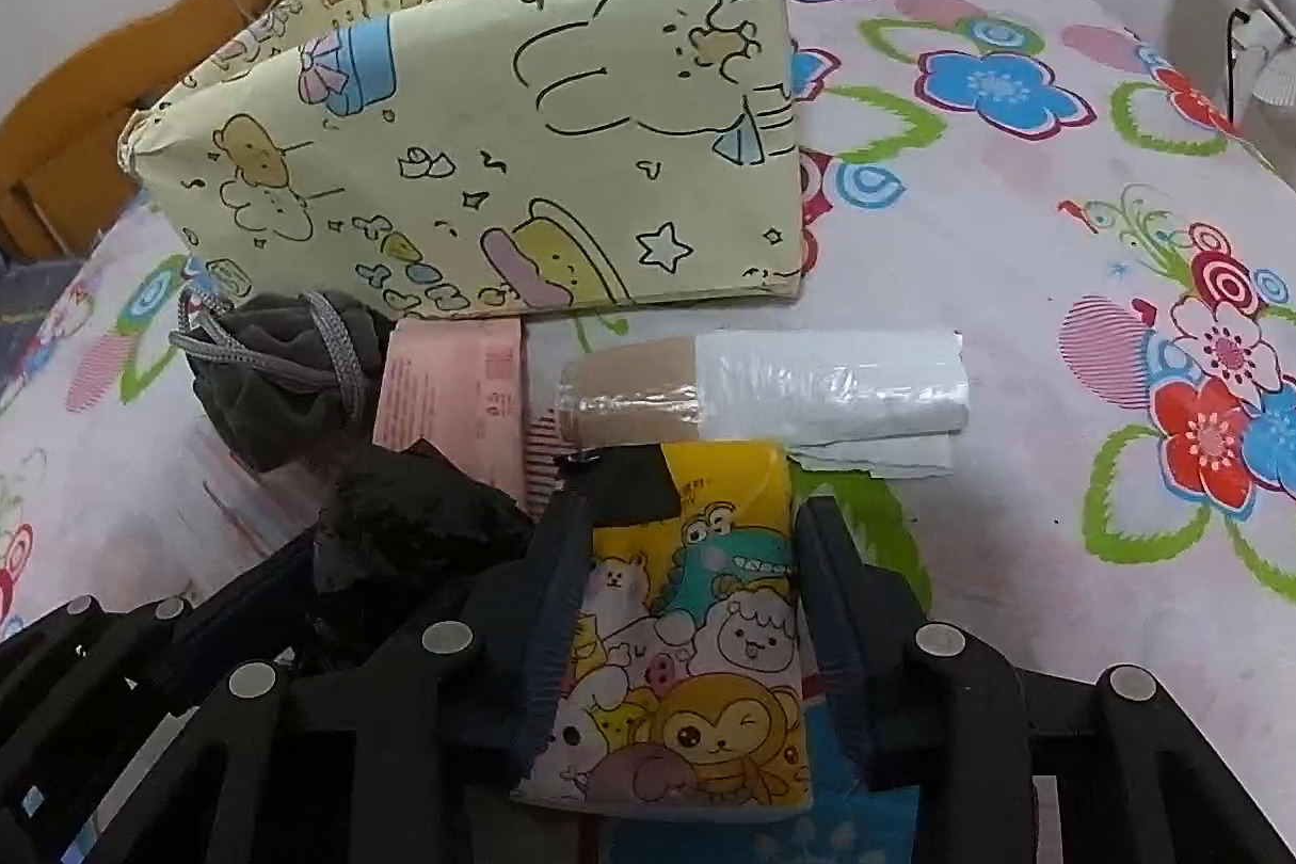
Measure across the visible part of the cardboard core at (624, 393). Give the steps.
Physical size ≈ 3.2 cm
Endpoints: (560, 398), (695, 388)
Size in pixels = √((695 − 560)² + (398 − 388)²) = 135 px
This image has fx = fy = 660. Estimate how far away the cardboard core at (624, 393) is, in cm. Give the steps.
Depth = focal length × physical size / size in pixels = 660 × 3.2 / 135 = 15.6 cm
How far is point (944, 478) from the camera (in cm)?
14.0
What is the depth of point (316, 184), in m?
0.147
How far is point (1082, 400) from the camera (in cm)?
14.6
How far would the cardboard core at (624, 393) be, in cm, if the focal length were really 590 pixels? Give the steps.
Depth = focal length × physical size / size in pixels = 590 × 3.2 / 135 = 14.0 cm
